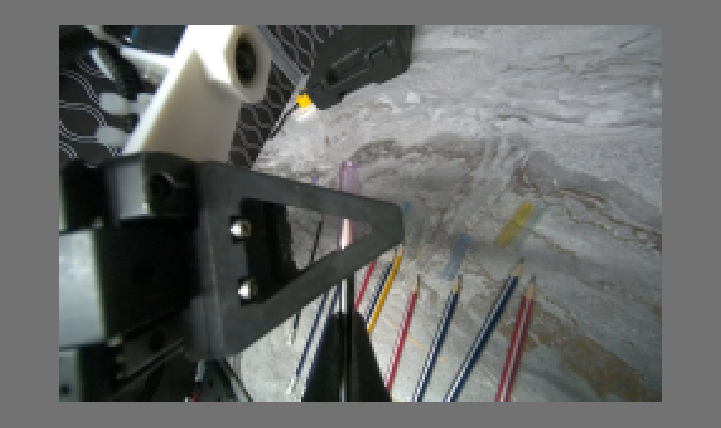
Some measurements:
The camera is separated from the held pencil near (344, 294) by 9 centimeters.
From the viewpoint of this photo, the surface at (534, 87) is 25 centimeters away.
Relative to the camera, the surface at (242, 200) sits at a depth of 8 centimeters.
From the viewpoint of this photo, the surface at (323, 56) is 52 centimeters away.
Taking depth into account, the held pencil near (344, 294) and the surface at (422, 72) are 42 centimeters apart.
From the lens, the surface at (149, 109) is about 8 centimeters away.
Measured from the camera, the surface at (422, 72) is 38 centimeters away.
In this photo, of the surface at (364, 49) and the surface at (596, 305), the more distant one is the surface at (364, 49).
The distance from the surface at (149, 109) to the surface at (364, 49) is 43 centimeters.
